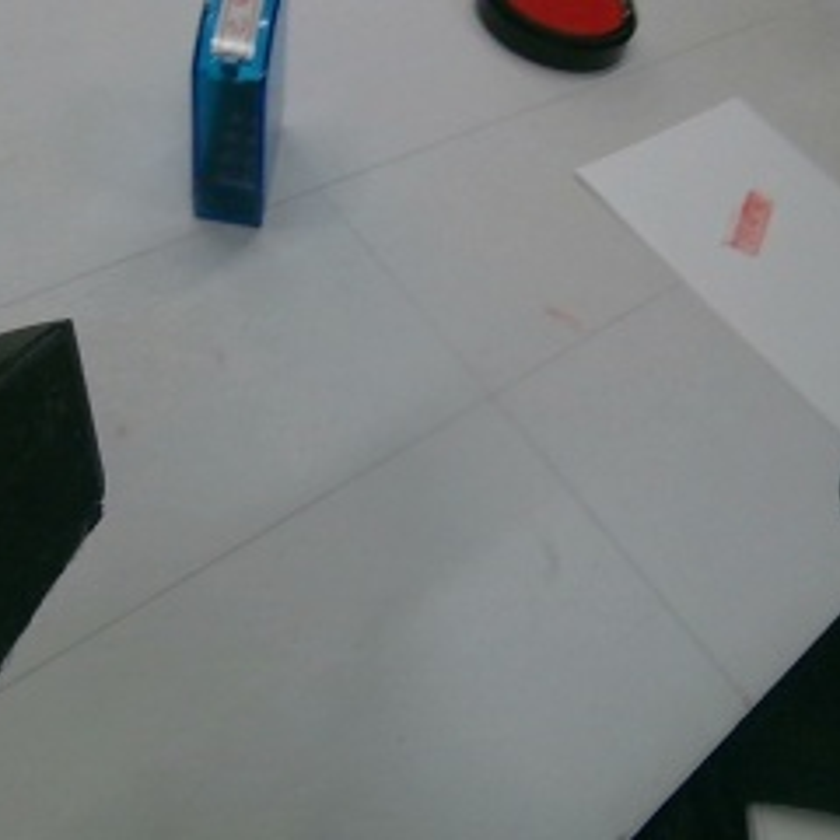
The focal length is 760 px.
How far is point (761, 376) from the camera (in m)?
0.248
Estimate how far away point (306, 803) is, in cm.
15.6
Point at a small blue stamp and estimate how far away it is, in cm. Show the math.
Location: (239, 113)
Opposite edges: (192, 107), (266, 114)
Span in pixels = √((266 - 192)² + (114 - 107)²) = 74 px
True span ≈ 1.9 cm
Depth = focal length · true span / span in pixels = 760 · 1.9 / 74 = 19.5 cm
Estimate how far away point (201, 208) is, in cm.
22.6
